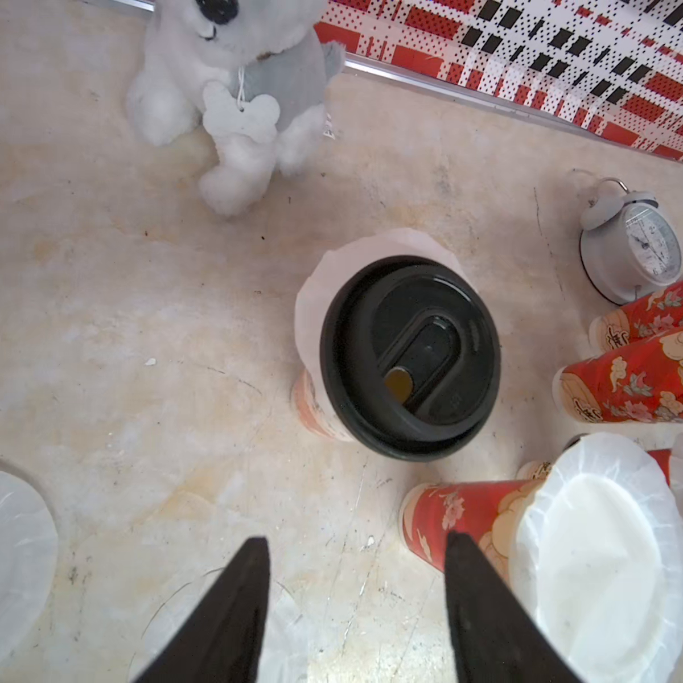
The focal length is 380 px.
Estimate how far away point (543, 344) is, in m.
0.437
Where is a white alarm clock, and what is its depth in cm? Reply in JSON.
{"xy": [632, 259], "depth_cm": 44.8}
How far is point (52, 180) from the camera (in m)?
0.306
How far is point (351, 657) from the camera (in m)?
0.294
